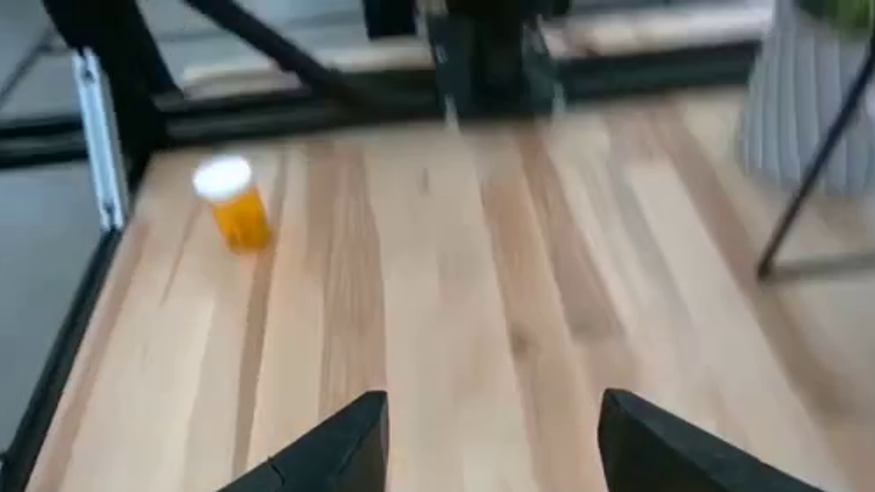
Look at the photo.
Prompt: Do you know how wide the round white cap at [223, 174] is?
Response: 4.5 centimetres

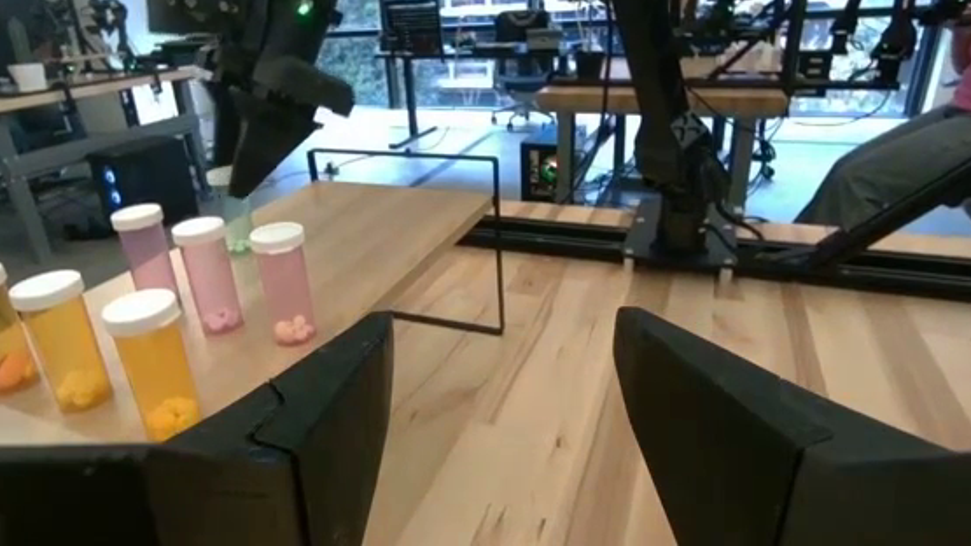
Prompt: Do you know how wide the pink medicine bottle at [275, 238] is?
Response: 2.3 centimetres

